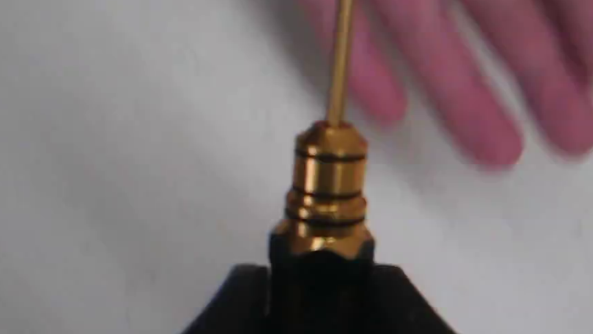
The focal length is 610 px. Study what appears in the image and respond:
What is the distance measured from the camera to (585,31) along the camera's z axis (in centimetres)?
17.1

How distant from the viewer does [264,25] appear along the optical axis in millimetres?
270

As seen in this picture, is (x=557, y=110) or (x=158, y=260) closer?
(x=557, y=110)

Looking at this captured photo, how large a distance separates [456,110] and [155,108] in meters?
0.141

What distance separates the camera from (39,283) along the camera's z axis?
0.866 ft

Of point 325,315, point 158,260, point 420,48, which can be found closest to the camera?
point 325,315

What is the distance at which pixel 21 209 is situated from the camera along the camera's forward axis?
0.874 ft

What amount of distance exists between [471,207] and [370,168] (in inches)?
1.84

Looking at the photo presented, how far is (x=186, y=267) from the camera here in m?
0.263

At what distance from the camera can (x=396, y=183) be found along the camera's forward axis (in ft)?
0.868

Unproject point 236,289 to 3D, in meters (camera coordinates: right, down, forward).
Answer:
(-0.010, 0.020, 0.101)

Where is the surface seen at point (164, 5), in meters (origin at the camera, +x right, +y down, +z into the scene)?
(-0.058, -0.070, 0.271)

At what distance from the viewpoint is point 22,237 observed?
266 mm

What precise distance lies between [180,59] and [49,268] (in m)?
0.106

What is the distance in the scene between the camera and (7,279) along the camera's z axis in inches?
10.40

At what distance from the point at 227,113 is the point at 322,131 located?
0.175m

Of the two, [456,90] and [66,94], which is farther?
[66,94]

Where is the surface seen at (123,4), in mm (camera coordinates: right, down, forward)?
(-76, -71, 272)

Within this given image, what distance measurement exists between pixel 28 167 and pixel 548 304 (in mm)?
230

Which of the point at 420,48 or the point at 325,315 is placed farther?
the point at 420,48

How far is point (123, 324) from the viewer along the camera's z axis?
262mm

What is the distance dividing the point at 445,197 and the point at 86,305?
0.160 meters

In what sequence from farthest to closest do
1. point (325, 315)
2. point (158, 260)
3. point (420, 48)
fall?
1. point (158, 260)
2. point (420, 48)
3. point (325, 315)
